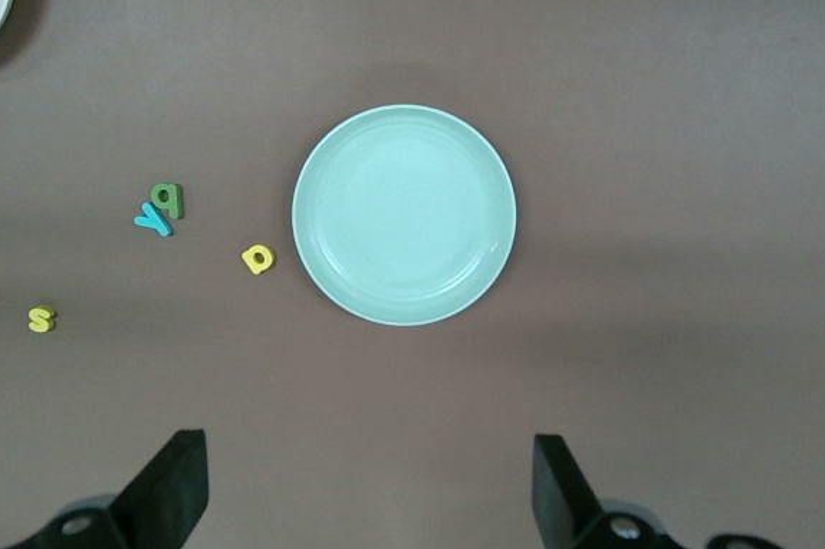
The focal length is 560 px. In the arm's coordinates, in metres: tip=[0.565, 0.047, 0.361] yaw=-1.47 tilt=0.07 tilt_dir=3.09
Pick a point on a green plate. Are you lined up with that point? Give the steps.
Green plate: at (406, 206)
Spot straight below the gripper: (400, 235)
Gap right in the image ≈ 0.005 m
Gap up in the image ≈ 0.028 m
Image right, in the arm's axes = (cos(yaw), sin(yaw)) = (cos(-1.47), sin(-1.47)) = (0.101, -0.995)
Image up, in the arm's axes = (-sin(yaw), cos(yaw)) = (0.995, 0.101)
Move = gap right × image right + gap up × image up = 0.005 × (0.101, -0.995) + 0.028 × (0.995, 0.101) = (0.028, -0.002) m
Goal = tip + move = (0.565, 0.047) + (0.028, -0.002) = (0.593, 0.045) m
Distance to move = √(0.028² + (-0.002)²) = 0.028 m
Lined up (within 0.02 m)? 0.028 ≥ 0.02, so no
